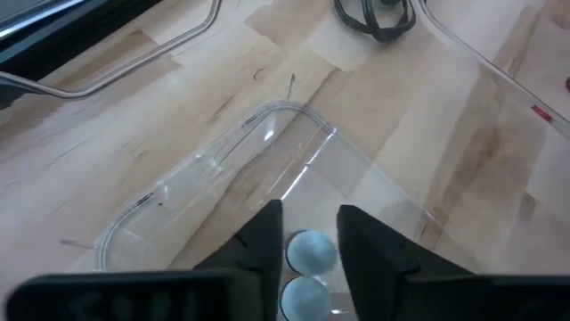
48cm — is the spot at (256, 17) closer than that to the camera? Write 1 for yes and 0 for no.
1
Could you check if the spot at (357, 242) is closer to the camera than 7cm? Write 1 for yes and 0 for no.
0
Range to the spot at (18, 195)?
13.9cm.
